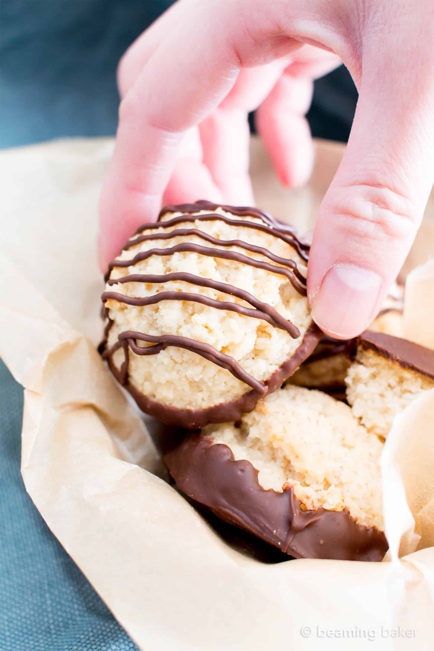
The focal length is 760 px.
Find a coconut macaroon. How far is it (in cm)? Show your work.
Location: (207, 313)
Edges: (149, 412), (264, 213)
Size in pixels = √((264 - 149)² + (412 - 213)²) = 230 px
Real size ≈ 4.9 cm
Distance from the camera = focal length · real size / size in pixels = 760 · 4.9 / 230 = 16.2 cm
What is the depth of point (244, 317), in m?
0.16
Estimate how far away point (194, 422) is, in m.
0.16
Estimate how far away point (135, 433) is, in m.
0.19
